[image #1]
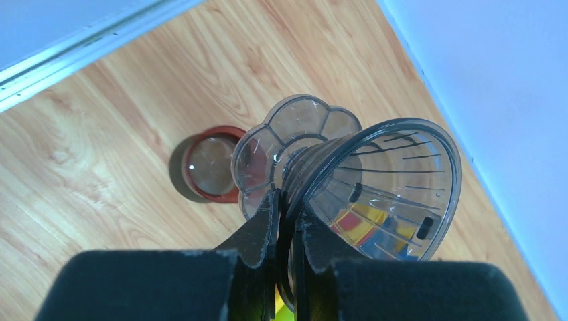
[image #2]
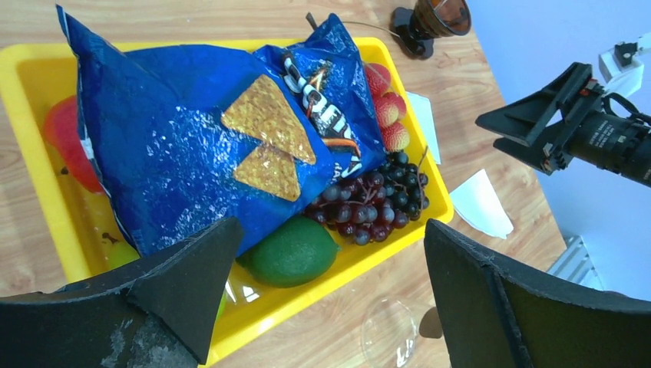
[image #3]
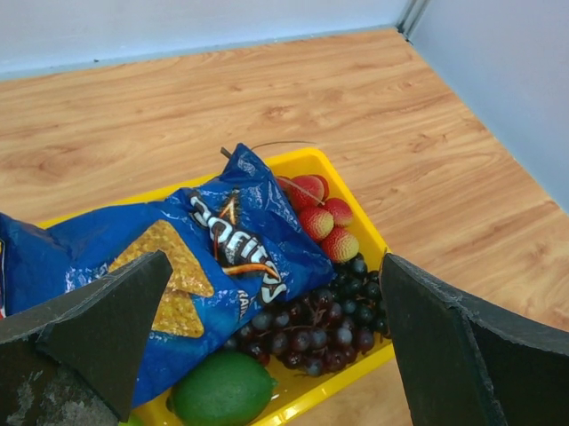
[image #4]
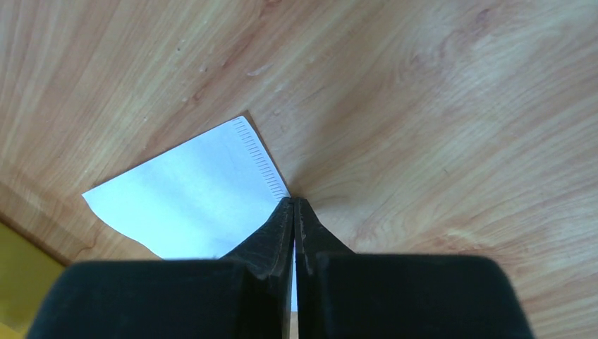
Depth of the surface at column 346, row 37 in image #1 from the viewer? About 49.0 centimeters
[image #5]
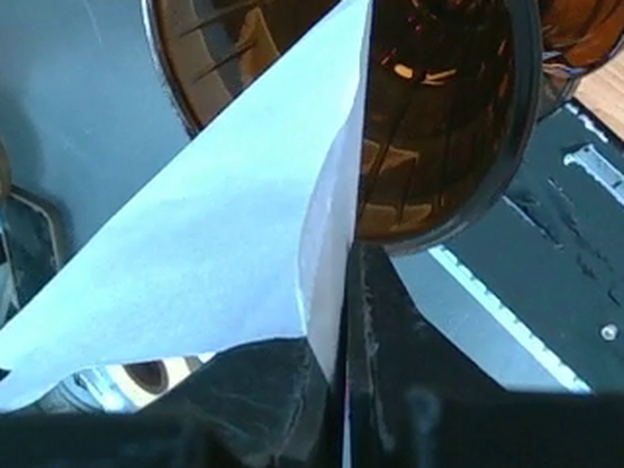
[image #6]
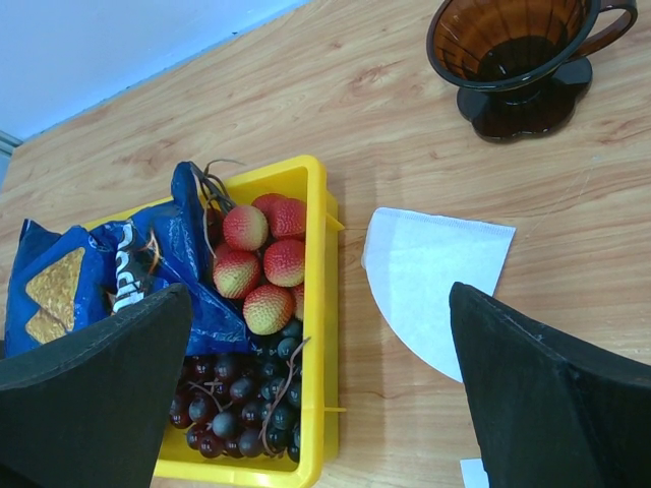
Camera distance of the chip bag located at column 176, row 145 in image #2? About 19.6 centimeters
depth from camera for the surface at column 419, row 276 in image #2 About 43.6 centimeters
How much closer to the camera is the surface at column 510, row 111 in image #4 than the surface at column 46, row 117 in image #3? 36.5 centimeters
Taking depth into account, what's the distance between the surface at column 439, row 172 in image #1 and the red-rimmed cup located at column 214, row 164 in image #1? About 29.2 centimeters
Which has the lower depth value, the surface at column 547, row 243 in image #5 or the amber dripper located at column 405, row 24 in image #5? The amber dripper located at column 405, row 24 in image #5
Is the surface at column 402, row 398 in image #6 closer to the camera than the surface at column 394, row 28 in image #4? No
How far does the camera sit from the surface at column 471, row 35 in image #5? About 22.8 centimeters
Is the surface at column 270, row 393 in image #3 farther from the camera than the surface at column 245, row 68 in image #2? Yes
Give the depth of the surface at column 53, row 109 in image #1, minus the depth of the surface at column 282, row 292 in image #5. 20.3 centimeters
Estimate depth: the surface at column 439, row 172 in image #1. About 15.0 centimeters
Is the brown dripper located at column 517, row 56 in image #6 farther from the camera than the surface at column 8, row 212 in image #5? No
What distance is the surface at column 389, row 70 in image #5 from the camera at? About 22.9 centimeters
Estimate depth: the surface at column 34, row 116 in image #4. About 16.1 centimeters
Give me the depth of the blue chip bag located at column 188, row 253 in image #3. About 30.1 centimeters
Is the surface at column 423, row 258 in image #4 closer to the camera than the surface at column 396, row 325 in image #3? Yes
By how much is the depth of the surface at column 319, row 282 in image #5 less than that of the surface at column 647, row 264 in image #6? 15.6 centimeters
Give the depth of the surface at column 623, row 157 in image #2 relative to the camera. About 34.6 centimeters
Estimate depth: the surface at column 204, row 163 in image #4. About 15.0 centimeters
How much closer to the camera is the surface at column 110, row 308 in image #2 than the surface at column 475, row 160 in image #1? 55.3 centimeters
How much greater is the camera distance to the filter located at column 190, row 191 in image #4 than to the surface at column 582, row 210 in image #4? About 4.1 centimeters
